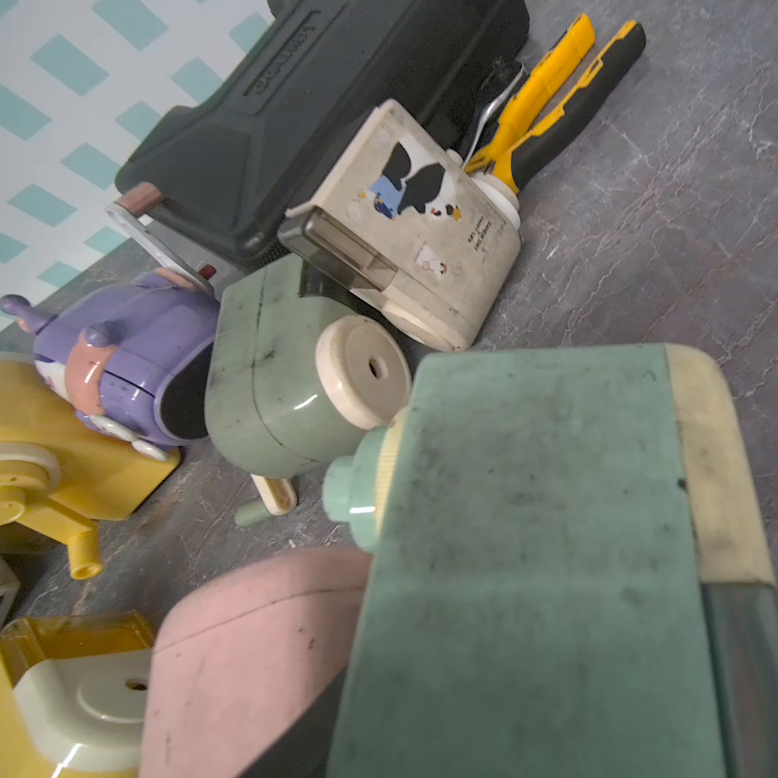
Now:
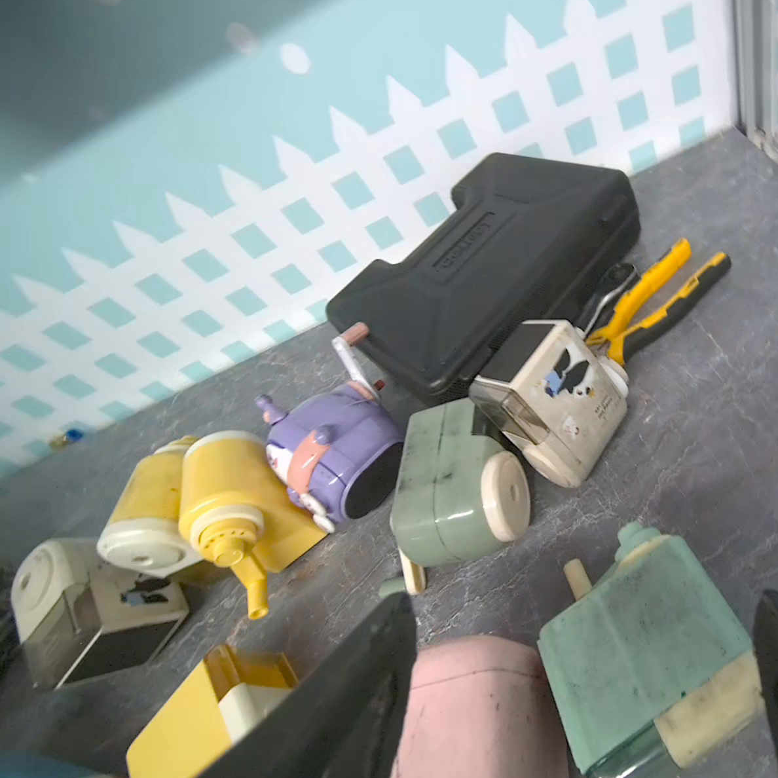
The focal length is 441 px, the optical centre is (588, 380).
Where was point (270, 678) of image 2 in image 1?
[117, 642]
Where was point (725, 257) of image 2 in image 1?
[636, 27]
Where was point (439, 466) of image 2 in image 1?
[258, 345]
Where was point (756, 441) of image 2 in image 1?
[686, 253]
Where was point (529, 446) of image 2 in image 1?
[382, 300]
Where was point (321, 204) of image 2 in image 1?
[90, 44]
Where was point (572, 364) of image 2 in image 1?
[414, 168]
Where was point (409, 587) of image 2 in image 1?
[270, 507]
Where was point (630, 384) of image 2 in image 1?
[525, 212]
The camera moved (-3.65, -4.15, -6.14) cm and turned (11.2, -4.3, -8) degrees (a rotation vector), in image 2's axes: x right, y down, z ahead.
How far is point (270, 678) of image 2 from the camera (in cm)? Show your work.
Same point in image 1: (117, 642)
Lens distortion: small, but non-square pixels can throw off triangulation
Estimated depth ≈ 26.2 cm
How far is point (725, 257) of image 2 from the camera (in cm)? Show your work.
Same point in image 1: (636, 27)
Lens distortion: small, but non-square pixels can throw off triangulation
Estimated depth ≈ 34.2 cm
